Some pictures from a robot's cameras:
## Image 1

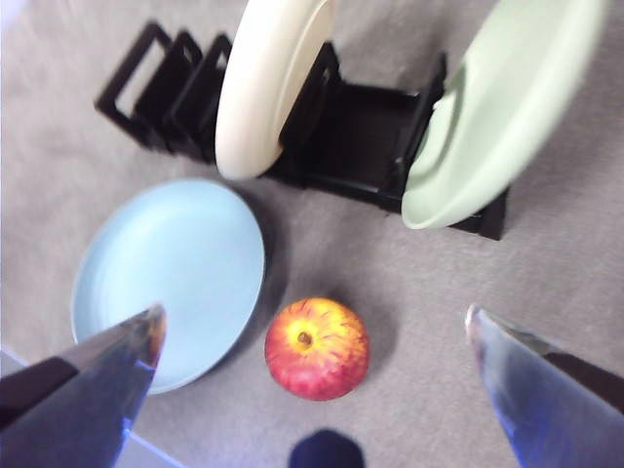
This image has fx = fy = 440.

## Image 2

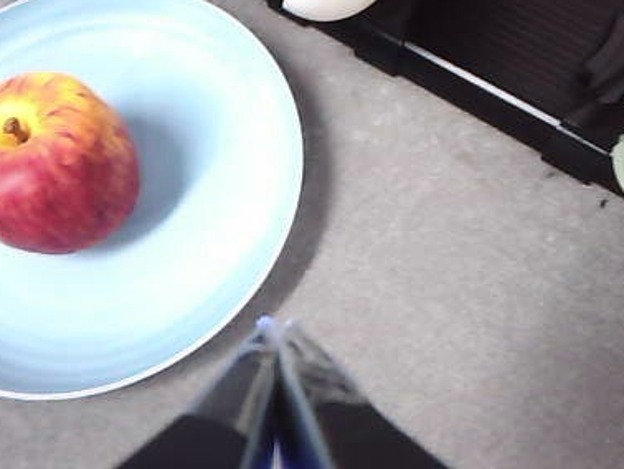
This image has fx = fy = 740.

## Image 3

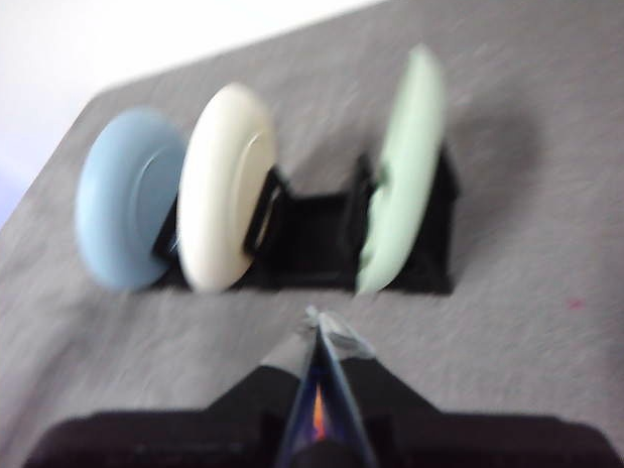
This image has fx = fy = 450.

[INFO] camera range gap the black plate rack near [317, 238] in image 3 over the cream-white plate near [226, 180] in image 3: 127 mm
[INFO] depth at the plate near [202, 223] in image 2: 331 mm
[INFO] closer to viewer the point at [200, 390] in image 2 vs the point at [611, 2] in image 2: the point at [200, 390] in image 2
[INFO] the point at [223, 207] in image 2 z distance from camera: 332 mm
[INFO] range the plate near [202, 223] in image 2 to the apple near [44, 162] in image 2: 81 mm
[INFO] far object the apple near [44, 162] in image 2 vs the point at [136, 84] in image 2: the point at [136, 84] in image 2
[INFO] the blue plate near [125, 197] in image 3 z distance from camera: 440 mm
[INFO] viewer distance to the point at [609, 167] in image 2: 314 mm
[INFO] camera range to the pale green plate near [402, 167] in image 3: 268 mm
